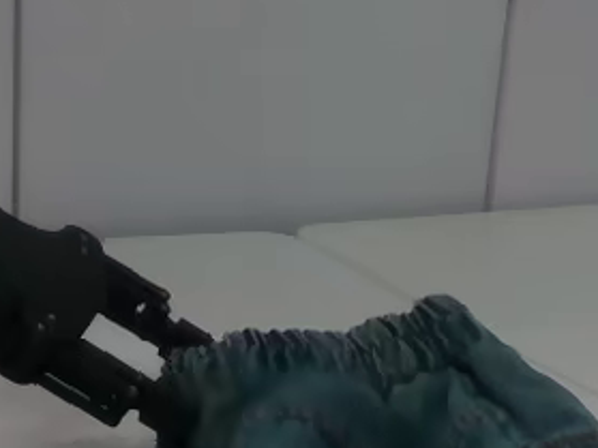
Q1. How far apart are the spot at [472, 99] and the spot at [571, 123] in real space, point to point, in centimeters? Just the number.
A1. 9.8

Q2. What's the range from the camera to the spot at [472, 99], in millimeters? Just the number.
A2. 974

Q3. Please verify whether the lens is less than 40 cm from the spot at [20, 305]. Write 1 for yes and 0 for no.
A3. 0

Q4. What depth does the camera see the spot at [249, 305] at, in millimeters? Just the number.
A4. 752

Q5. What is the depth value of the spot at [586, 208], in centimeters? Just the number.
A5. 106.0

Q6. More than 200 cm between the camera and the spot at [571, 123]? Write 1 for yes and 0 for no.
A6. 0

